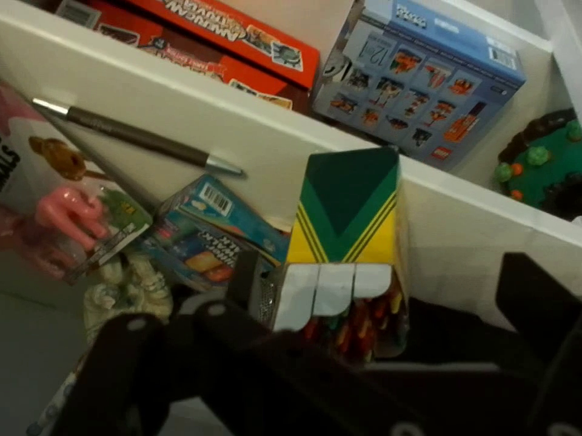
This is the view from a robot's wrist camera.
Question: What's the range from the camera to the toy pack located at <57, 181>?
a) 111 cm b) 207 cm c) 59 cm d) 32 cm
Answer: d

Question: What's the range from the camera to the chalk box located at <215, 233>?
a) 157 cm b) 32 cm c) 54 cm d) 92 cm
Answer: b

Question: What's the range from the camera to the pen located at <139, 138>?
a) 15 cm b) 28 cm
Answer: b

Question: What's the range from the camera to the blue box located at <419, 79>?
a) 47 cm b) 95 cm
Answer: a

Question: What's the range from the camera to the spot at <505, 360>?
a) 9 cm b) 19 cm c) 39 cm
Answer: c

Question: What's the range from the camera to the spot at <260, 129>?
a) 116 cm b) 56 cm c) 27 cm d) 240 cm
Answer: c

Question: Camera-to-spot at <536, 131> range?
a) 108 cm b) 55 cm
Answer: b

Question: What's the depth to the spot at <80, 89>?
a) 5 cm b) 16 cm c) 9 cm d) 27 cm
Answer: d

